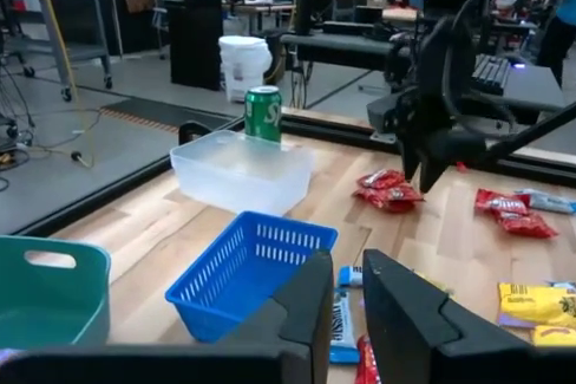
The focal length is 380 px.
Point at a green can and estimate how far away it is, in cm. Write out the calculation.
Location: (261, 98)
Opposite edges: (246, 112), (280, 113)
Span in the image = sqrt((280 - 246)^2 + (113 - 112)^2) = 34 px
Actual span ≈ 5.9 cm
Distance from the camera = focal length * actual span / span in the image = 380 * 5.9 / 34 = 65.9 cm
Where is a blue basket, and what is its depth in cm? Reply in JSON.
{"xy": [254, 258], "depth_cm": 44.2}
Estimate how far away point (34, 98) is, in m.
3.776
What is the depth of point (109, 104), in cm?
382.5
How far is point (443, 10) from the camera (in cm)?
42.8
